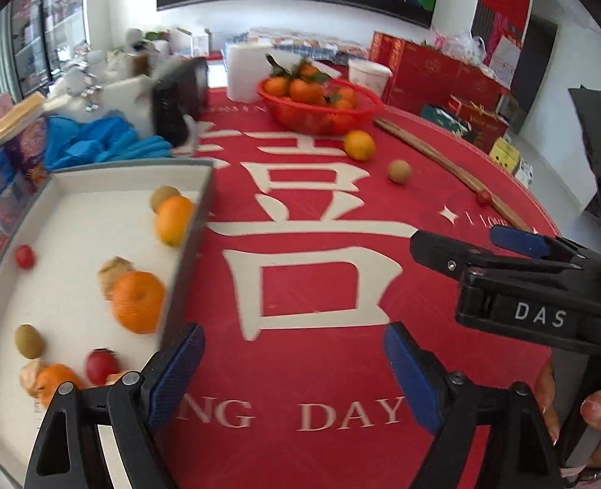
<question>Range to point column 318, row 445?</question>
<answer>about 10.8 centimeters</answer>
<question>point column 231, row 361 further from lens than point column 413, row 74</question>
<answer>no</answer>
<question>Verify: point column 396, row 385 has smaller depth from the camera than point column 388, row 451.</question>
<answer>no</answer>
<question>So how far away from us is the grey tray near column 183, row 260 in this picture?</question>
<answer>about 13.8 centimeters</answer>
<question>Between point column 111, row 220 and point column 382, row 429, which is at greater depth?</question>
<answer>point column 111, row 220</answer>
